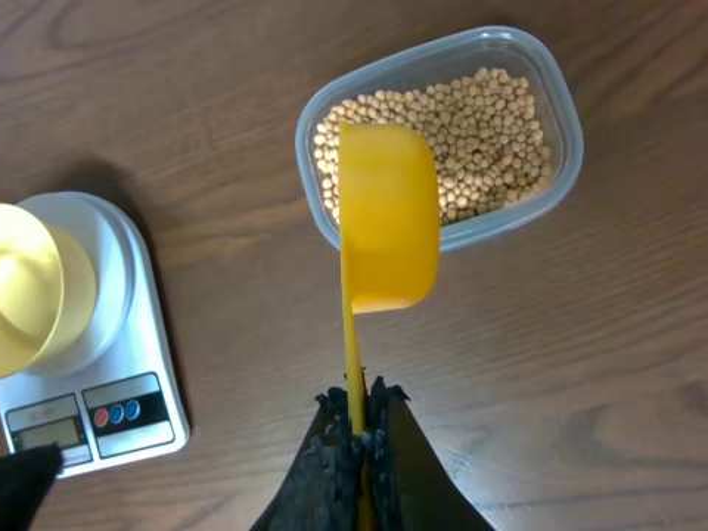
Input: Looking at this photo, what's the depth of point 52,235?
Output: 0.313m
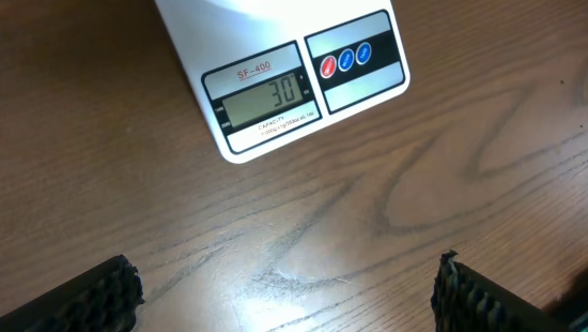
Input: Looking at this photo, what's the depth of point 478,297?
Output: 0.085m
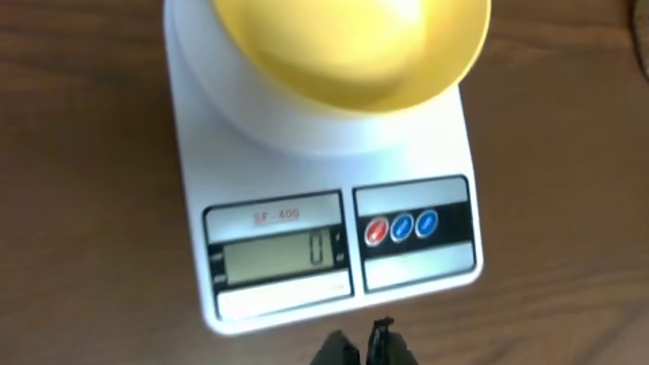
Input: Looking at this photo, what's the depth of point 20,26?
Output: 0.229m
